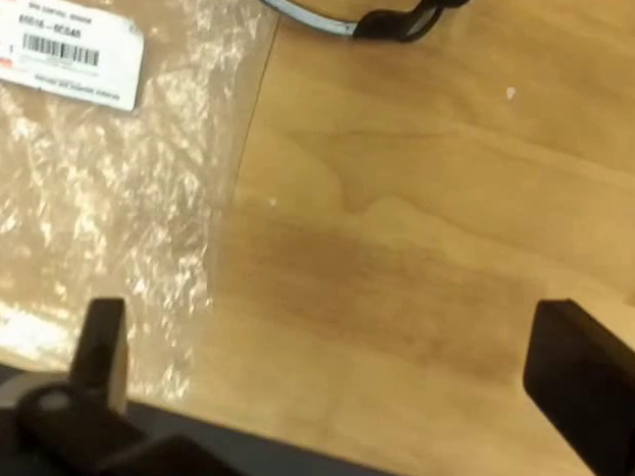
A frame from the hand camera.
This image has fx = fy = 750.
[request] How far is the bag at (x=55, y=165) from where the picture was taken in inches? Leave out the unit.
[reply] 17.2
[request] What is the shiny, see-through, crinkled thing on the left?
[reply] a clear plastic bag
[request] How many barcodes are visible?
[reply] one
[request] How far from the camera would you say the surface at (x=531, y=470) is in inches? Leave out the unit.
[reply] 19.7
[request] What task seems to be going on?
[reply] possibly packing or unpacking a part
